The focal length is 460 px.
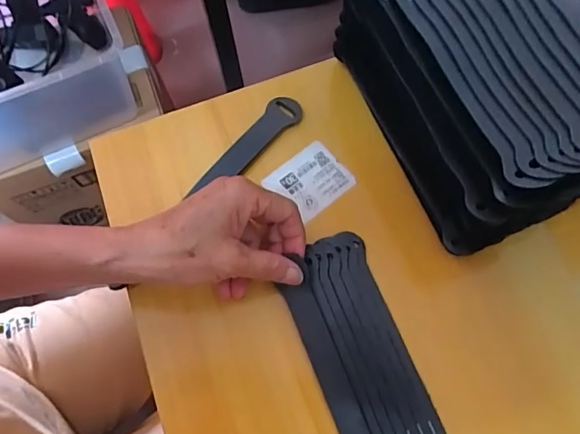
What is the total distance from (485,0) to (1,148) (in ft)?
1.968

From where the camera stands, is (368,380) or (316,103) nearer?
(368,380)

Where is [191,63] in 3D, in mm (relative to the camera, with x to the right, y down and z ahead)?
(-227, -354, 1065)

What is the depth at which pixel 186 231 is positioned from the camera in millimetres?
273

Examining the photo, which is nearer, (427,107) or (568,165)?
(568,165)

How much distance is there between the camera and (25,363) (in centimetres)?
39.9

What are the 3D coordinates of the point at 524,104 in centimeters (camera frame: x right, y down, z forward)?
(12.3, -5.9, 24.3)

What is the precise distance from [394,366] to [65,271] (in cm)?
21.5

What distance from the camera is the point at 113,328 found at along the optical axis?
405mm

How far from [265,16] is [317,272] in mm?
946

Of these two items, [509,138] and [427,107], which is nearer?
[509,138]

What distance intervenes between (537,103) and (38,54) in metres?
0.705

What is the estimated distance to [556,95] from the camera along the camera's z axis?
241 mm

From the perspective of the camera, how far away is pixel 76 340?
407mm

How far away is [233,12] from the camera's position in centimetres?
112.0

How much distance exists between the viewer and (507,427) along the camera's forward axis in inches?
12.46

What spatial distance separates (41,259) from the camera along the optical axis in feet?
0.875

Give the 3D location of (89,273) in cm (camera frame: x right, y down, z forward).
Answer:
(-11.7, 3.3, 27.0)

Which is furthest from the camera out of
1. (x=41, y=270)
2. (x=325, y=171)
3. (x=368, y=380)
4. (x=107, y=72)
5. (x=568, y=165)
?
(x=107, y=72)

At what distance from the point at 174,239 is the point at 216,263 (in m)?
0.029

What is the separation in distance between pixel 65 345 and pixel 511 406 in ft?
1.187

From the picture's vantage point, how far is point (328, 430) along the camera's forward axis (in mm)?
294

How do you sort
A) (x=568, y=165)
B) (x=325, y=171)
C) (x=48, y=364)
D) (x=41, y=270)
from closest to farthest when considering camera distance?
1. (x=568, y=165)
2. (x=41, y=270)
3. (x=325, y=171)
4. (x=48, y=364)
